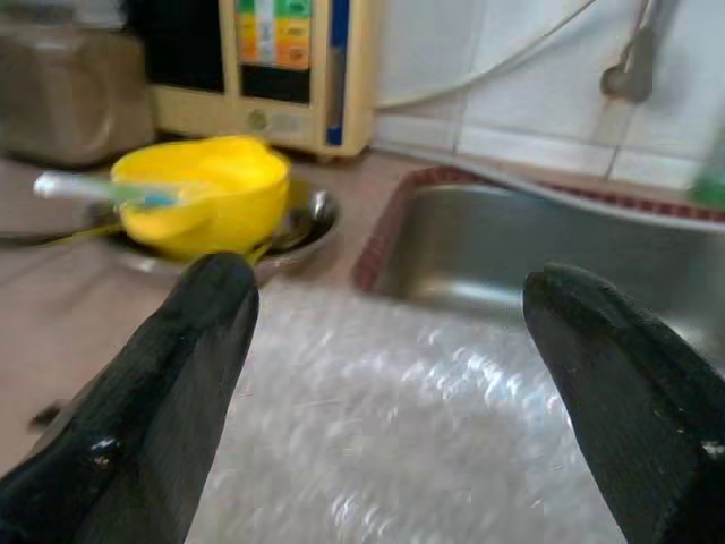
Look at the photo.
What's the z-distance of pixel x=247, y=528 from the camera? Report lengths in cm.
13.8 centimeters
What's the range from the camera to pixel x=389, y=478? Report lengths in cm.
15.2 centimeters
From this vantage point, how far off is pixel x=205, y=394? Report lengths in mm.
76 millimeters
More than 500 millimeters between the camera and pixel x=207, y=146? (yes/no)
no
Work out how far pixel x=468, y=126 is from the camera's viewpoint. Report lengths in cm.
55.3 centimeters
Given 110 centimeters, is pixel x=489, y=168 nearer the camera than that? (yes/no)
yes
